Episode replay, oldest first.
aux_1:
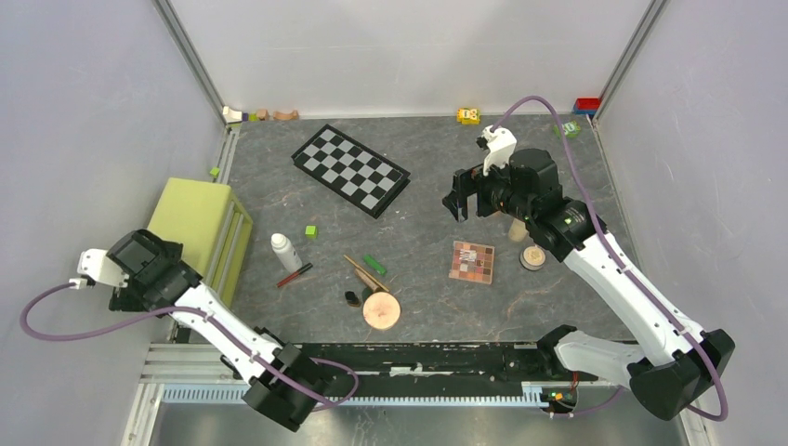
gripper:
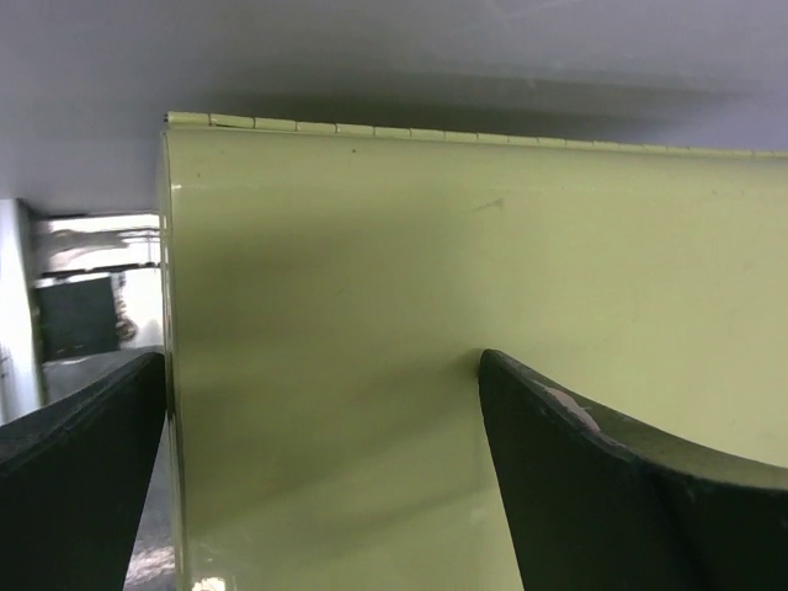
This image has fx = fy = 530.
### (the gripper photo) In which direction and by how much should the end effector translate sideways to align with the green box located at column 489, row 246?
It's 0.045 meters to the right.

